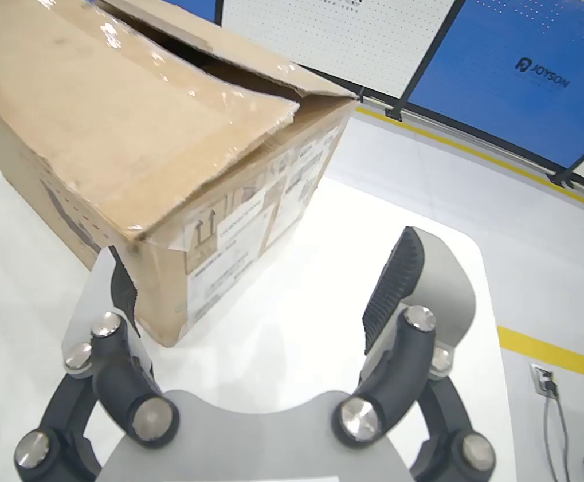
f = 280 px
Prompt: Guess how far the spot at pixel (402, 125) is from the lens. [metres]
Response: About 2.061 m.

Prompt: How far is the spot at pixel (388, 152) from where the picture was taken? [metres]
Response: About 1.772 m.

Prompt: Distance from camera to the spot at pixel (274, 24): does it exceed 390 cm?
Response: No.

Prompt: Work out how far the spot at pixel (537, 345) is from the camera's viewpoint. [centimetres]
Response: About 120.0 cm.

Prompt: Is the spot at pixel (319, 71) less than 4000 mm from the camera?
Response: Yes.

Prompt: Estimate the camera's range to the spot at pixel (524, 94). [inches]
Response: About 77.0 in.

